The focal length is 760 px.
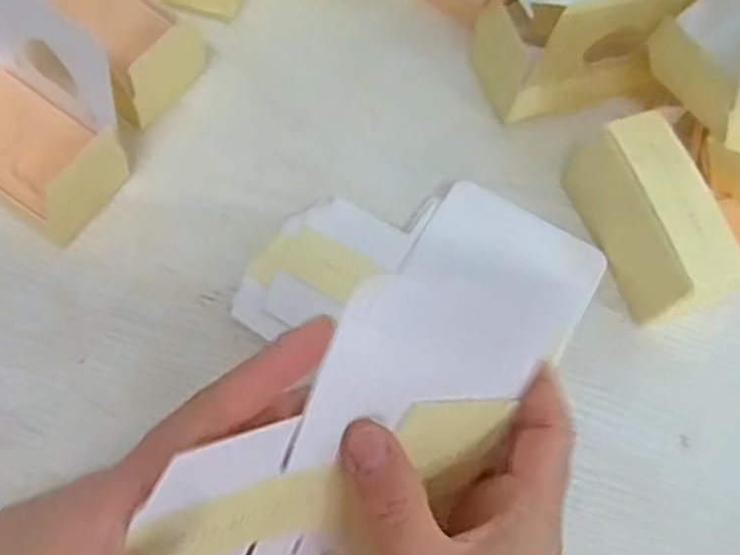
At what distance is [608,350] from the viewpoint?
43.0 centimetres

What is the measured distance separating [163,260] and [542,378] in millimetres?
218

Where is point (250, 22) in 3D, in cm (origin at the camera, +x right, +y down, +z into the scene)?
(-7.6, -16.1, 47.6)

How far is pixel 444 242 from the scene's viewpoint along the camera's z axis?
431 mm

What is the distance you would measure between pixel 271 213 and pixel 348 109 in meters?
0.087

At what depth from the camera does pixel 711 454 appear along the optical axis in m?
0.421

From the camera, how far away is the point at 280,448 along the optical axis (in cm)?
23.7

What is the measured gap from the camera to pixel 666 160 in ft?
1.325

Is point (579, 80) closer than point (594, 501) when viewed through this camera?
No

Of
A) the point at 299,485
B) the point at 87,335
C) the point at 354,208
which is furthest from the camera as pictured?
the point at 354,208

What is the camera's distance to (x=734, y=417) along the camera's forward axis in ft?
1.401

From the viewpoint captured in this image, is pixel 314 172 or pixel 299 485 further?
pixel 314 172

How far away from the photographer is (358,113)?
467mm

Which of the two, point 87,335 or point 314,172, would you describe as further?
point 314,172

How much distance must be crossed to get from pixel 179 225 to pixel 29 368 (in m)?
0.111

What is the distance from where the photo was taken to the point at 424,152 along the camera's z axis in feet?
1.515

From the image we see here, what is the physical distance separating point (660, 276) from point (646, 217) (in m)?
0.030

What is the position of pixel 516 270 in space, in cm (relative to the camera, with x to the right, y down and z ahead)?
(7.8, -0.4, 42.9)

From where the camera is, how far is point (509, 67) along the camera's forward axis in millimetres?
451

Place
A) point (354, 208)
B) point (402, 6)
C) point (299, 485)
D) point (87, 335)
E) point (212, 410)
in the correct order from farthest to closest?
point (402, 6)
point (354, 208)
point (87, 335)
point (299, 485)
point (212, 410)

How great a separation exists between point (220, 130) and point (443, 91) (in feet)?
0.463

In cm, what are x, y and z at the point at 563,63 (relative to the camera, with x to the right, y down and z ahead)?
(10.1, -11.4, 42.1)

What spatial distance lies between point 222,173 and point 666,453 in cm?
28.3
